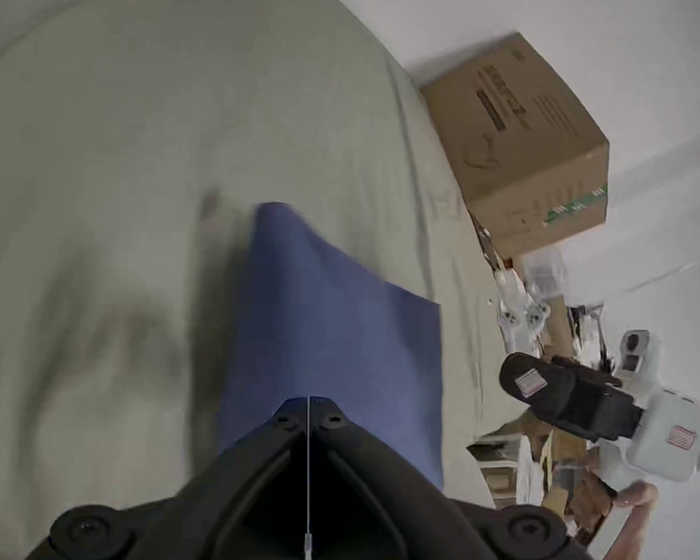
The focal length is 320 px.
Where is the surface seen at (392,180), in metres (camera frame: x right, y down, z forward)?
(0.062, -0.141, 0.440)

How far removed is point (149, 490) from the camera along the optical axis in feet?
0.328

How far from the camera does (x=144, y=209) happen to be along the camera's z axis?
140 mm

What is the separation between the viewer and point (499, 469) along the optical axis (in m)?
0.921

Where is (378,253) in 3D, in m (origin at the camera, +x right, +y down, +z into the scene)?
(0.030, -0.027, 0.332)

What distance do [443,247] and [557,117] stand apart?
69.1cm

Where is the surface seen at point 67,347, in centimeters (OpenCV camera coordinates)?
(-11.3, 2.9, 9.3)

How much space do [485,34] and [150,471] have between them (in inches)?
56.11

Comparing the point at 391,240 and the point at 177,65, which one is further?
the point at 391,240

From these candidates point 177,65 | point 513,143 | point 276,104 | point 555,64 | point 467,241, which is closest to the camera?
point 177,65

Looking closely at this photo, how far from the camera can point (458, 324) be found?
1.580ft

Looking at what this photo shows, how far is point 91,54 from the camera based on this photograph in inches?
4.82

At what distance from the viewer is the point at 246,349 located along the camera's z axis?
0.161 metres

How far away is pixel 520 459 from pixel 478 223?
82.3cm

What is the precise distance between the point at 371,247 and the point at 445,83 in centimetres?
110.6

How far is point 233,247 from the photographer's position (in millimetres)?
183

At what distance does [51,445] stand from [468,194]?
102.6cm

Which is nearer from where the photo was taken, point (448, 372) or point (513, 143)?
point (448, 372)

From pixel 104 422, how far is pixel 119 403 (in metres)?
0.011

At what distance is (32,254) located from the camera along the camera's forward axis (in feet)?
0.288

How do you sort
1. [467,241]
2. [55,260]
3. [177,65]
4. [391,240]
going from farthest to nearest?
1. [467,241]
2. [391,240]
3. [177,65]
4. [55,260]

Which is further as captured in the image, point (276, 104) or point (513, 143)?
point (513, 143)

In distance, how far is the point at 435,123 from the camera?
1063 mm
